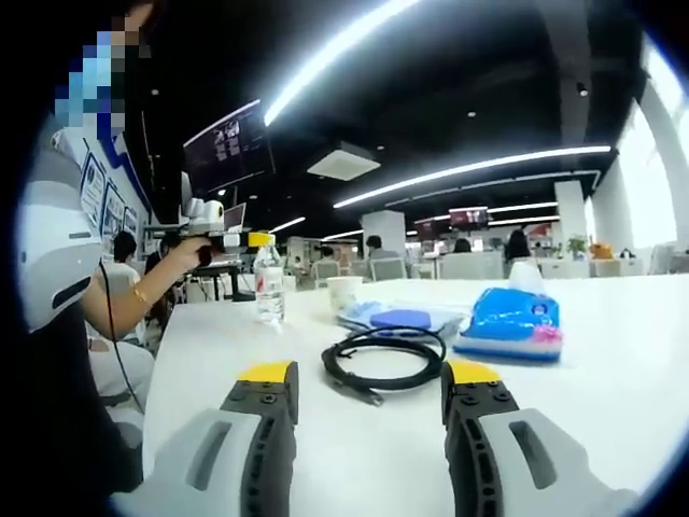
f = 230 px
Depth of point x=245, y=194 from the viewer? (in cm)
Looks like 486.3 cm.
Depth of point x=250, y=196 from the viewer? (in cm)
Looks like 499.1 cm.
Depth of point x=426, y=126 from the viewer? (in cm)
Looks like 304.3 cm.
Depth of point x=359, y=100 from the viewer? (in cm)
Looks like 249.2 cm.
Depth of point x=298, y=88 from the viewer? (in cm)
Looks like 179.4 cm.
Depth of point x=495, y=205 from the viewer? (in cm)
Looks like 486.8 cm.
